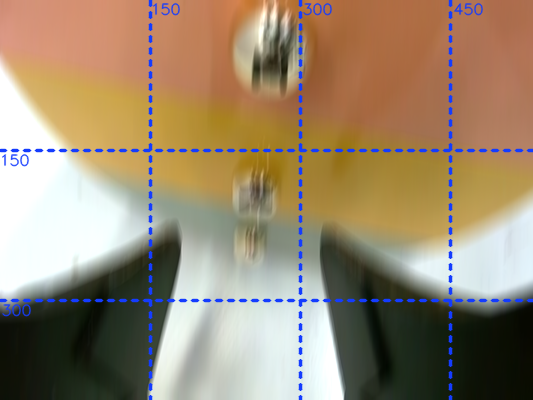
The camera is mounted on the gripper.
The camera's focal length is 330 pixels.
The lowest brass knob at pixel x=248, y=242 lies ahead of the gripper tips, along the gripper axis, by 3.3 cm.
